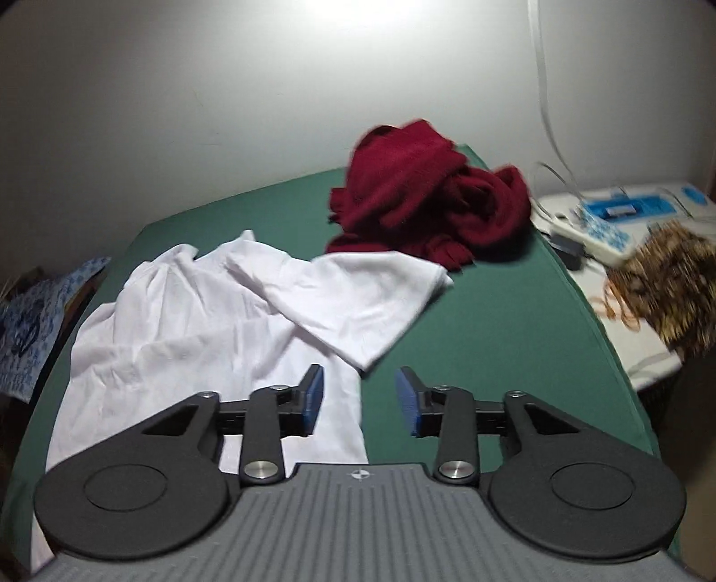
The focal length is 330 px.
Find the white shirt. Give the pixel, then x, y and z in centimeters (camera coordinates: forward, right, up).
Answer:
(188, 323), at (36.0, -20.7, -3.8)

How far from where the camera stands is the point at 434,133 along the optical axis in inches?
17.23

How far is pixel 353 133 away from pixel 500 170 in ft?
1.13

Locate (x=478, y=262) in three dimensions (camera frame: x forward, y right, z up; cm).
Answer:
(36.1, 13.4, 3.3)

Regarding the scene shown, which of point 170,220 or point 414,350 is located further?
point 170,220

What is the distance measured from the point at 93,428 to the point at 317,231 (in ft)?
1.37

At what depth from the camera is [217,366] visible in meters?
0.31

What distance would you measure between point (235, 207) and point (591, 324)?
0.65 meters

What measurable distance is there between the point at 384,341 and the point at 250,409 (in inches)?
8.87

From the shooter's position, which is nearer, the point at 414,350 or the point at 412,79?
the point at 414,350

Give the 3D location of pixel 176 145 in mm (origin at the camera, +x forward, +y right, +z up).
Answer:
(606, -410, 324)

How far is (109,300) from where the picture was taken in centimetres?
49.7

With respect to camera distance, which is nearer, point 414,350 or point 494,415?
point 494,415

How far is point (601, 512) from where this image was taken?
0.121 ft

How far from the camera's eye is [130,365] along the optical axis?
0.33 meters

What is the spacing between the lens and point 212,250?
0.52 m

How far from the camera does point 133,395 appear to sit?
0.30m

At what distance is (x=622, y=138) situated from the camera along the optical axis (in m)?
0.58
